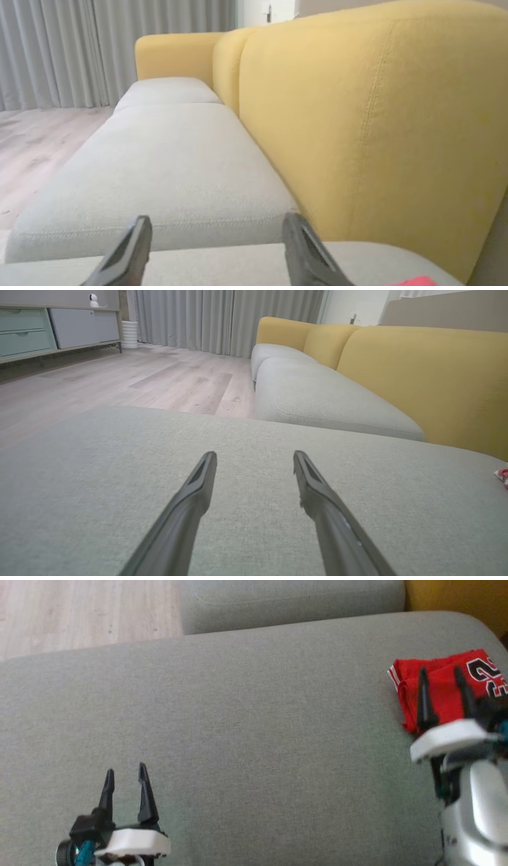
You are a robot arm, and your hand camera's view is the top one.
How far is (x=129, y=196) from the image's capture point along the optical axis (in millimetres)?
588

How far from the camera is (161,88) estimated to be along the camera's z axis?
1956 mm

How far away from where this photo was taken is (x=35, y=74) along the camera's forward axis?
329.6 cm

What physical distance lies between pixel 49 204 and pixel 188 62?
2.301 meters

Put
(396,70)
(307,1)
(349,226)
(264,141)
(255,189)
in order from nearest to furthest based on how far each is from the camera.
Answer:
(396,70) < (349,226) < (255,189) < (264,141) < (307,1)

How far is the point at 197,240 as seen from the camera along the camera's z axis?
54.0 centimetres

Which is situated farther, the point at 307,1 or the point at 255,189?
the point at 307,1

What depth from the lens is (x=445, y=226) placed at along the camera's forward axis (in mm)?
589

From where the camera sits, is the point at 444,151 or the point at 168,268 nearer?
the point at 168,268

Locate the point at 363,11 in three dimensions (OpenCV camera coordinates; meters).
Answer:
(0.185, -0.224, 0.635)

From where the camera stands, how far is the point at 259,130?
1120 mm

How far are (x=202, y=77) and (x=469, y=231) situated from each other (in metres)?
2.395

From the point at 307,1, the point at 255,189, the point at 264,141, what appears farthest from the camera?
the point at 307,1

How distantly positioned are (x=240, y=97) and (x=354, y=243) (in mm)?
1130

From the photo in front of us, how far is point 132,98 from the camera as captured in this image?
5.720 feet

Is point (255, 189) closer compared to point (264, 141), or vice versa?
point (255, 189)

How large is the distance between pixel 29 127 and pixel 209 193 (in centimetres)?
270.1

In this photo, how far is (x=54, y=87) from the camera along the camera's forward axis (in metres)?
3.374

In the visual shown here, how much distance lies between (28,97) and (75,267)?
374.0 cm

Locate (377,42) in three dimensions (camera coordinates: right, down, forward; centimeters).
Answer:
(17.7, -14.4, 53.0)

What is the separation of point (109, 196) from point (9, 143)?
2176 millimetres

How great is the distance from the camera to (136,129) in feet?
3.319

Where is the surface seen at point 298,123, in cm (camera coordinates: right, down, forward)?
(9.5, -3.9, 75.3)
